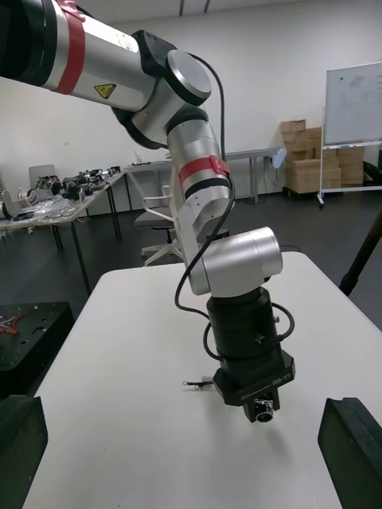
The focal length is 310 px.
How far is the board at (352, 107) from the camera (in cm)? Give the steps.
Actual size ≈ 82.6 cm
Opposite edges: (352, 67), (352, 141)
Size in pixels = 141 − 67 = 74 px
Distance = focal length × actual size ÷ size in pixels = 310 × 82.6 ÷ 74 = 346.0 cm
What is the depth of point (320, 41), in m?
4.07
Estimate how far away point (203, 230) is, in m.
0.41
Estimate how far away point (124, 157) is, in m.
4.60
